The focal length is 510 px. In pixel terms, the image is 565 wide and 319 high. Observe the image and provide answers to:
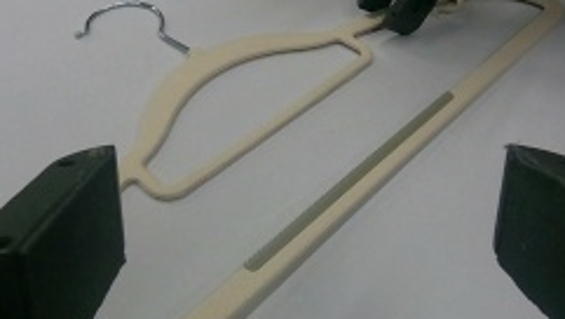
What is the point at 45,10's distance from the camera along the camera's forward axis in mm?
318

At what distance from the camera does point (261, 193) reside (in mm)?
233

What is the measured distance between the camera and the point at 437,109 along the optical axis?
0.909 feet

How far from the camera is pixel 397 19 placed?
1.002ft

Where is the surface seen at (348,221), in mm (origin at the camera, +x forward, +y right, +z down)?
(226, 29, 27)

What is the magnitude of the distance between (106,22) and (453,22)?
8.88 inches

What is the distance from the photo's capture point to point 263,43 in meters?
0.306

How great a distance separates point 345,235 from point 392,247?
0.020 metres

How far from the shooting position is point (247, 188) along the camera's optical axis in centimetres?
23.4

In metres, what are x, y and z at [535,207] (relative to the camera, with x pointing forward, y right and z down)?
(0.089, 0.044, 0.008)

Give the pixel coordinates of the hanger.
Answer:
(266, 57)

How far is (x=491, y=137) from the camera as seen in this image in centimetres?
26.6

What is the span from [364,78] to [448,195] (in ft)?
0.288

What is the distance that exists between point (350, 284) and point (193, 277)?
0.205 feet

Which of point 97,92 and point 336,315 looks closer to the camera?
point 336,315

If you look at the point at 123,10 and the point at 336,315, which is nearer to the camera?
the point at 336,315

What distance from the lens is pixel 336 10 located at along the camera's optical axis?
0.337m

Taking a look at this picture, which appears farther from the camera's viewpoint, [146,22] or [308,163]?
[146,22]
